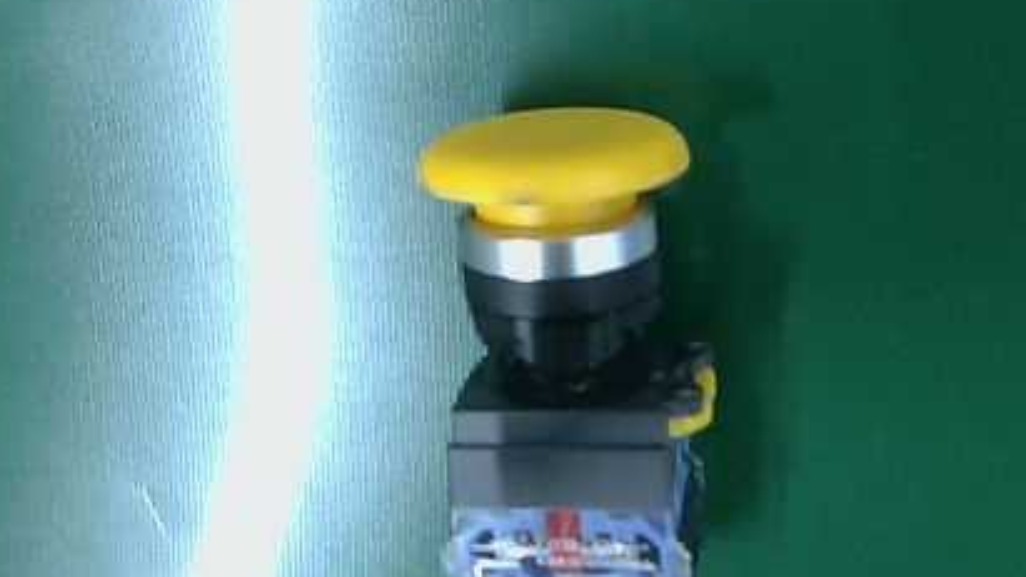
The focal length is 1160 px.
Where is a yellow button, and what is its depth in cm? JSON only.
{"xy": [562, 166], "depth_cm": 15.6}
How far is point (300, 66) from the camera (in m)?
0.189
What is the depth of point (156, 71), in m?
0.193
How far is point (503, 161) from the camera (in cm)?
15.9
